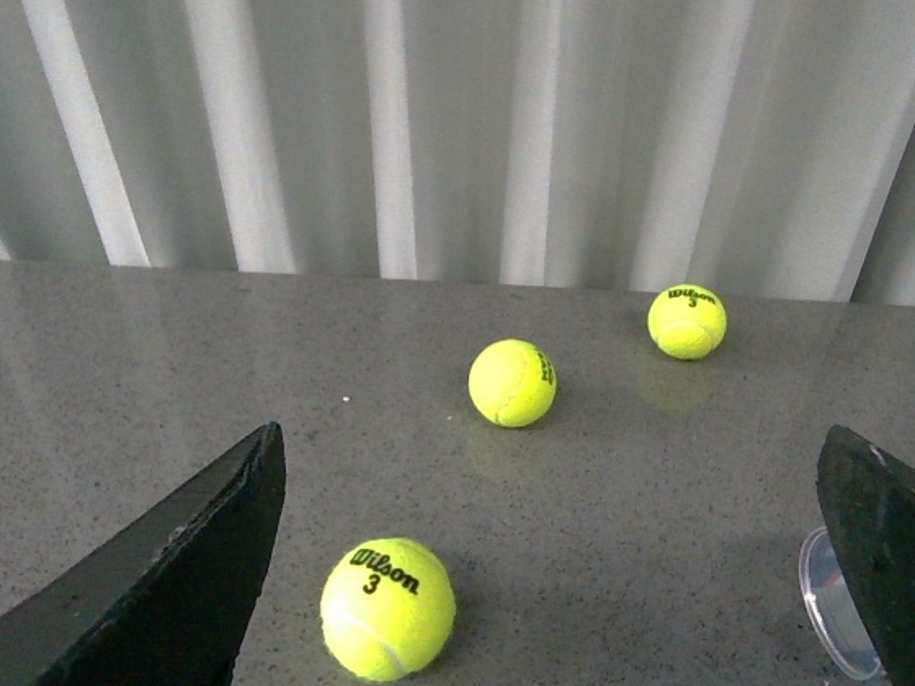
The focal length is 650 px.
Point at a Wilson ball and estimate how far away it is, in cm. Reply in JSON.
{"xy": [386, 608], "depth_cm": 31.2}
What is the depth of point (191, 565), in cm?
7.3
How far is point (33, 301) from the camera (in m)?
0.631
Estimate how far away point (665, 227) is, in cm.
67.7
